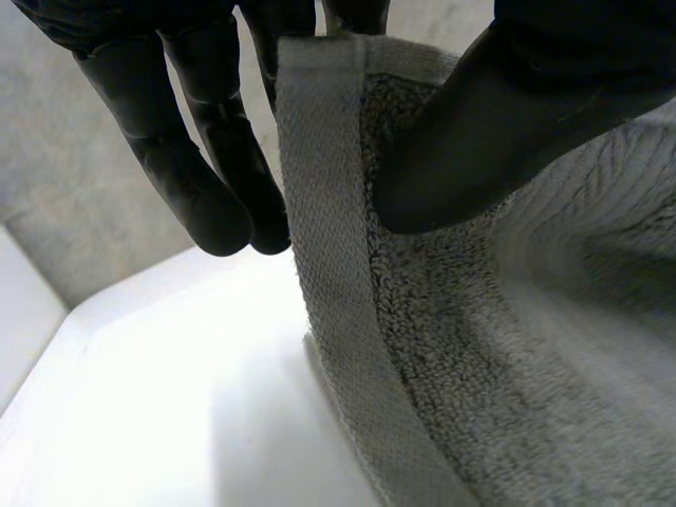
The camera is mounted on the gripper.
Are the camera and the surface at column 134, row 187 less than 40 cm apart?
No

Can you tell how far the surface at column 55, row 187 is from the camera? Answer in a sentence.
Measured from the camera, the surface at column 55, row 187 is 54.6 cm away.

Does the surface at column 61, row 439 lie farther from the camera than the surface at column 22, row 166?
No

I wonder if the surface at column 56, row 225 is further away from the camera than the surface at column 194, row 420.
Yes

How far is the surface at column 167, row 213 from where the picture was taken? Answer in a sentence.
The scene depth at the surface at column 167, row 213 is 59.8 cm.

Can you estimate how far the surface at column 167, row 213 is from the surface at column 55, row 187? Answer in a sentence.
distance from the surface at column 55, row 187 to the surface at column 167, row 213 is roughly 14.2 cm

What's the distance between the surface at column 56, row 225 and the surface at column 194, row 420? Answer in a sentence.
The distance of the surface at column 56, row 225 from the surface at column 194, row 420 is about 44.0 cm.

